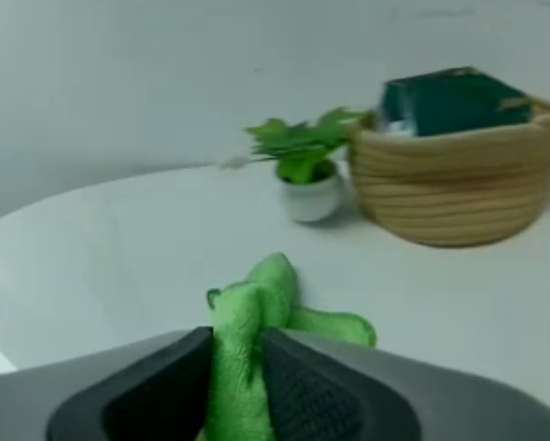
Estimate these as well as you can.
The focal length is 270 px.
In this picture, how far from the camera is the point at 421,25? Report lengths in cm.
23.2 centimetres

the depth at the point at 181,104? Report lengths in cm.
35.5 centimetres

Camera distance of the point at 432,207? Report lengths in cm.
19.1 centimetres

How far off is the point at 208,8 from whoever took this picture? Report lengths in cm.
26.6 centimetres

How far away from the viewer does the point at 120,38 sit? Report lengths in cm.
30.7 centimetres

